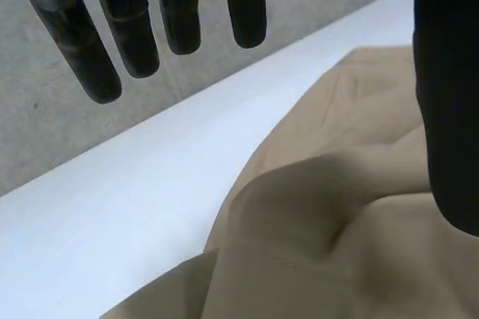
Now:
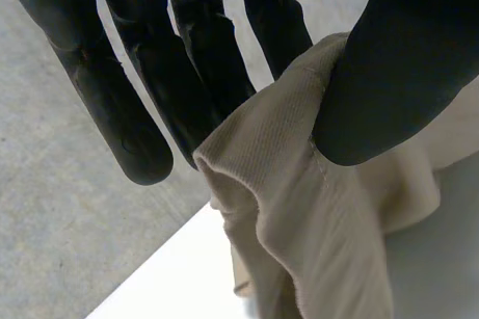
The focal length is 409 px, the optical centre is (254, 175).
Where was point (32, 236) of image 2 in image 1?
[8, 64]
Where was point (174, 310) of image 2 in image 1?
[145, 184]
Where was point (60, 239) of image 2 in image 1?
[40, 77]
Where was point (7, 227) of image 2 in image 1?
out of view
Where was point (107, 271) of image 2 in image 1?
[85, 128]
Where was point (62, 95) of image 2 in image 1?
out of view
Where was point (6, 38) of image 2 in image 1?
out of view
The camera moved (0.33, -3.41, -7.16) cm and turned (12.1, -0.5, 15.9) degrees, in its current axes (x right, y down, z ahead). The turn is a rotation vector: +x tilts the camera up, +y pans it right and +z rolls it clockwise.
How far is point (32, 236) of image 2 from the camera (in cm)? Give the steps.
In image 1: (8, 64)
Lens distortion: small
With the camera's turn undone = (8, 64) rotated by (-12.1, 0.5, -15.9) degrees = (8, 221)
Disparity in x = 8 - 32 = -24 px
Pixels from centre = 8 - 254 = -246 px
Depth = (focal length * move right - pixels from centre * move ahead) / disparity = (409 * 0.33 - (-246) * (-7.16)) / (-24) = (134.97 - 1761.36) / (-24) = -1626.39 / (-24) = 67.8 cm
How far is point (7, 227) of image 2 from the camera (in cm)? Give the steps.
In image 1: out of view, so can't triangulate
Depth by eye ~ 66.2 cm
